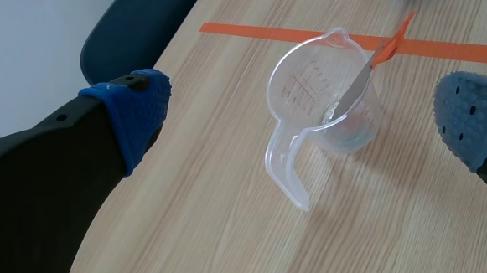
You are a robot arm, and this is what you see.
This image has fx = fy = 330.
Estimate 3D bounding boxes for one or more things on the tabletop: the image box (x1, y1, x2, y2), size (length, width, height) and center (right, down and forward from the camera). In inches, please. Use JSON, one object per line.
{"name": "clear plastic measuring cup", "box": [265, 28, 379, 210], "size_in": [5.1, 3.4, 3.4], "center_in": [3.1, -0.5, 11.6]}

